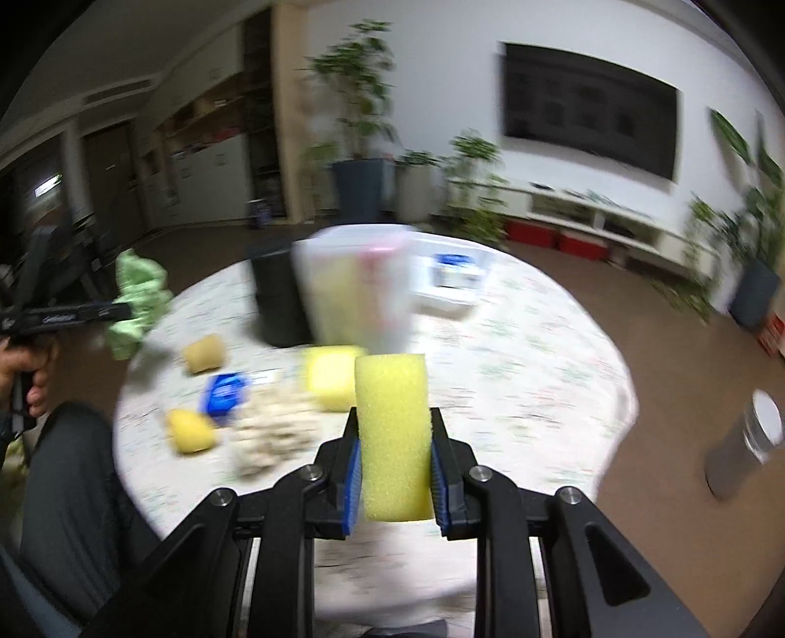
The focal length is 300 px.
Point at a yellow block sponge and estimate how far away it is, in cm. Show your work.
Position in the image: (393, 417)
Opposite edges: (360, 440), (431, 435)
Apparent size = sqrt((431 - 360)^2 + (440 - 435)^2) = 71 px
True size: about 2.5 cm
Distance from the camera = focal length * true size / apparent size = 300 * 2.5 / 71 = 10.6 cm
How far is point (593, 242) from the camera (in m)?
1.61
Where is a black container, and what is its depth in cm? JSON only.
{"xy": [284, 326], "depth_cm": 31.9}
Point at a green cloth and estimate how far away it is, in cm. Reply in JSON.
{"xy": [140, 278], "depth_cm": 24.6}
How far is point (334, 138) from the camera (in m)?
1.96
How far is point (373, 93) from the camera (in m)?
1.50
